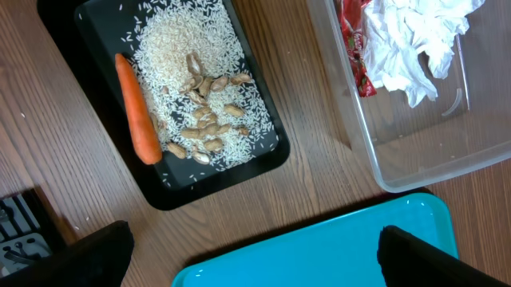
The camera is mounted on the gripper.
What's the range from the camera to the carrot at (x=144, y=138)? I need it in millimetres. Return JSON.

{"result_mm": 308}

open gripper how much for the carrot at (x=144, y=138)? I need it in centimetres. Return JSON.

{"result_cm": 2.2}

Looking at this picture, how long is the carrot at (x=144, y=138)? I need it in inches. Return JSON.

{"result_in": 5.3}

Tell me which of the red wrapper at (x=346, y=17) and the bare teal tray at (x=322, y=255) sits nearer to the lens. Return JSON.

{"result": "red wrapper"}

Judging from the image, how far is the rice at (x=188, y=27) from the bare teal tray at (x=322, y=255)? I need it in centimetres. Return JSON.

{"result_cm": 35.9}

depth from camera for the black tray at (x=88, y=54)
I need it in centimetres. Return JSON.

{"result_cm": 30.0}

